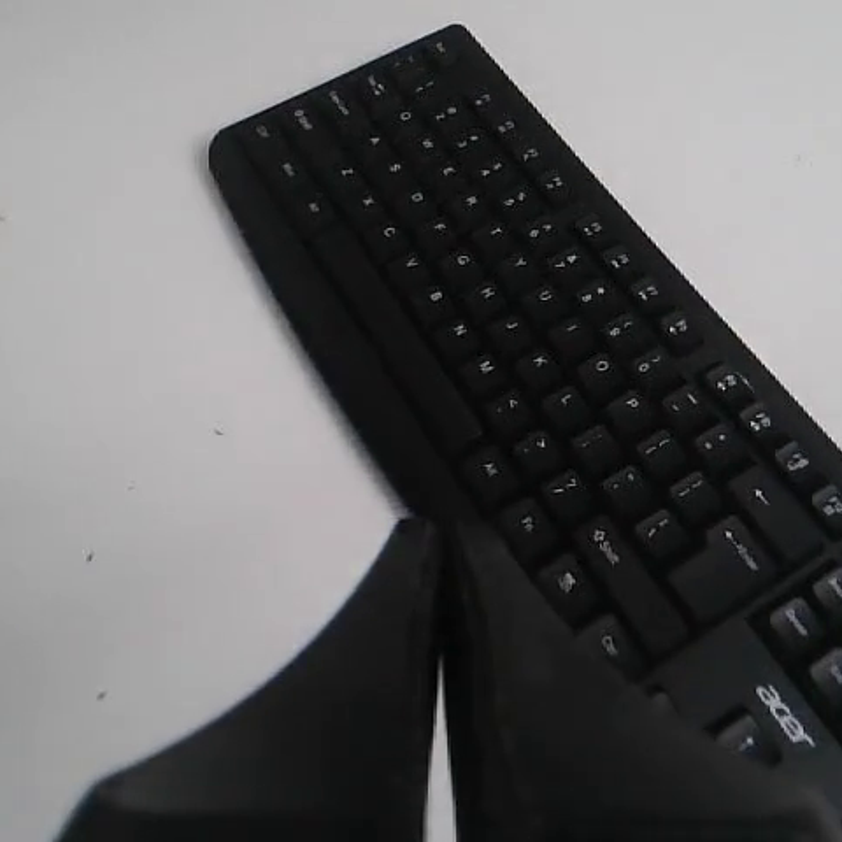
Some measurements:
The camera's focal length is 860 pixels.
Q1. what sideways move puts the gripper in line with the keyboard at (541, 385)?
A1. Looks like 0.043 metres right.

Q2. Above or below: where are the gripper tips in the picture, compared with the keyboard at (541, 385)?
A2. The gripper tips appear below the keyboard at (541, 385) in the picture.

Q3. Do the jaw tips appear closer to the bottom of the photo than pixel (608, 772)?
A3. No.

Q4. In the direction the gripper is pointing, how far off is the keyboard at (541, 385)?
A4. Approx. 0.211 metres.

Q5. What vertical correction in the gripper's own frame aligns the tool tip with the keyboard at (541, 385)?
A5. It's 0.043 metres down.

